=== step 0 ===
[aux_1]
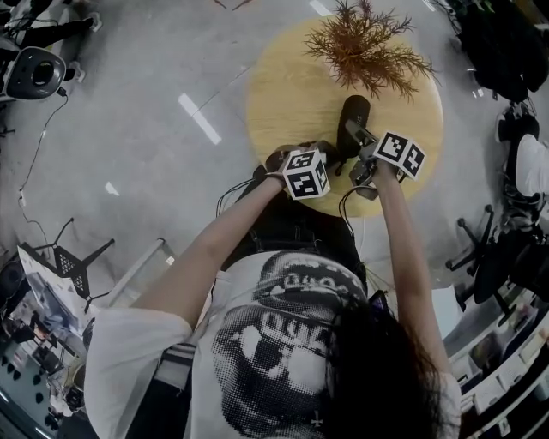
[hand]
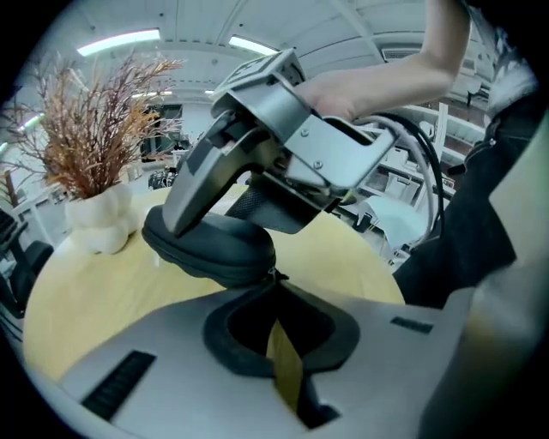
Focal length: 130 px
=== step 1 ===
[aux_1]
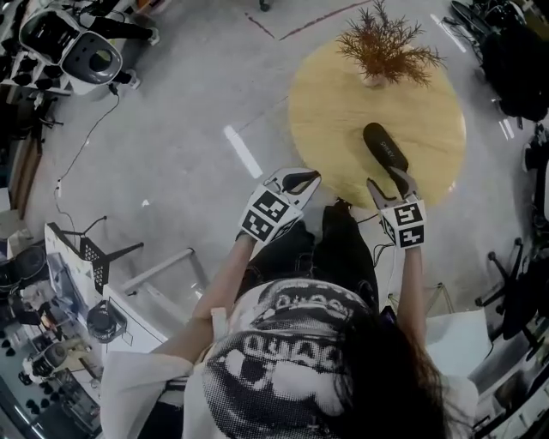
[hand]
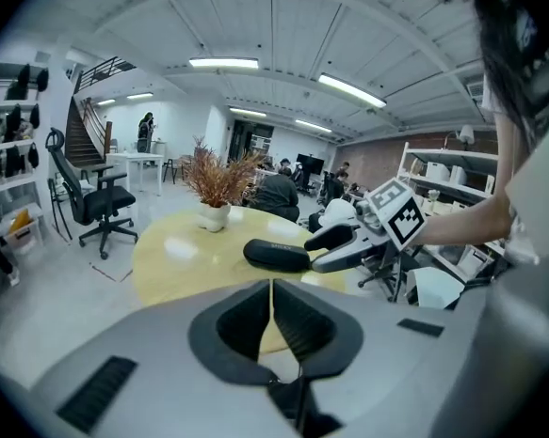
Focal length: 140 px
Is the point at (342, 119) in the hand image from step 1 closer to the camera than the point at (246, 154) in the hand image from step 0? No
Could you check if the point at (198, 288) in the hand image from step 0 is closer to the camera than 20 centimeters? Yes
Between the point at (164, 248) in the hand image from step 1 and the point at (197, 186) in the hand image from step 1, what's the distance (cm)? ~18.1 centimeters
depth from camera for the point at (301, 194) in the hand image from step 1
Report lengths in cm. ~493.8 centimeters
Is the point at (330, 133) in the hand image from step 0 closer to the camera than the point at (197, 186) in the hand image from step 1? Yes
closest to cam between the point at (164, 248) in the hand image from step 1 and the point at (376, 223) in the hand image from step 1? The point at (376, 223) in the hand image from step 1
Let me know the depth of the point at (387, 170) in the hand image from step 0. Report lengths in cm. ~136.9 centimeters
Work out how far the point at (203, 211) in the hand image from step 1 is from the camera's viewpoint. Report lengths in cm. ~38.4 centimeters
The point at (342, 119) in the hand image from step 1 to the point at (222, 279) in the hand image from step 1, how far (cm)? ~491.0 centimeters
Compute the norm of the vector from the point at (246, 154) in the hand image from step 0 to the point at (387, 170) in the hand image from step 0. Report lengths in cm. ~208.6 centimeters
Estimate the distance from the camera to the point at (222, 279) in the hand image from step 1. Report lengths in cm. ~26.3 centimeters
